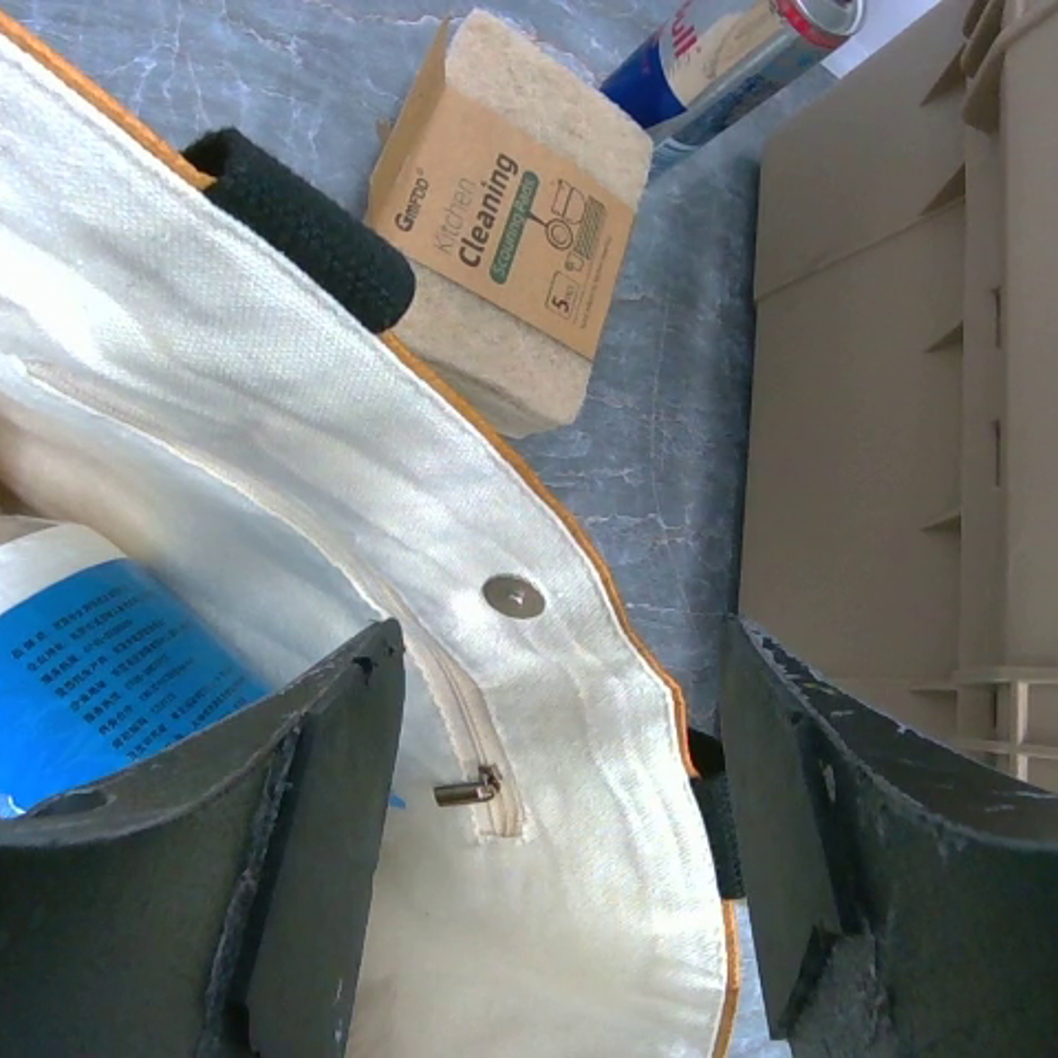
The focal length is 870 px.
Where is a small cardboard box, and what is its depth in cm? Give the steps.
Location: (486, 208)
Endpoints: (397, 124), (624, 251)
Span in the image = √((624 − 397)² + (251 − 124)²) = 260 px
Real span ≈ 10.4 cm
Depth = focal length × real span / span in the image = 870 × 10.4 / 260 = 34.8 cm
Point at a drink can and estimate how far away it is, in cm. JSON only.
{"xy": [721, 56], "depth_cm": 35.9}
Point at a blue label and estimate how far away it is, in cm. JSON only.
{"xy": [100, 671], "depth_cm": 18.3}
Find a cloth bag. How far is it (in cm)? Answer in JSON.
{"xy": [148, 375], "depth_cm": 14.2}
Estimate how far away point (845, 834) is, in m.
0.08
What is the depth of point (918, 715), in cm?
31.1
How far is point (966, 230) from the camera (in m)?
0.32
